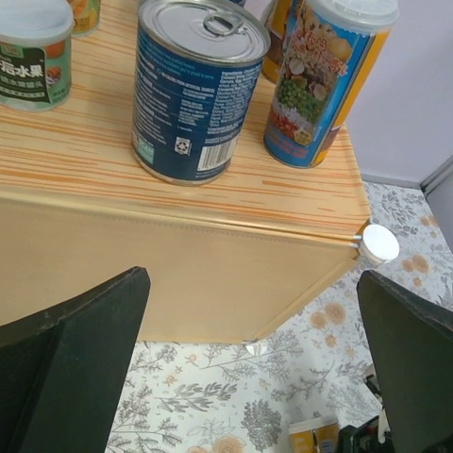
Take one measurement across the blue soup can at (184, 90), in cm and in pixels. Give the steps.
True size ≈ 7.7 cm
Endpoints: (135, 88), (251, 95)
Size in pixels = √((251 - 135)² + (95 - 88)²) = 116 px
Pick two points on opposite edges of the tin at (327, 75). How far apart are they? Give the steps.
True size ≈ 6.2 cm
Endpoints: (285, 55), (359, 91)
Size in pixels = √((359 - 285)² + (91 - 55)²) = 82 px
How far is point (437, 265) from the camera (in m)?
0.824
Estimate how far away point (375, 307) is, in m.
0.127
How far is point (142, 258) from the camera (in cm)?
30.4
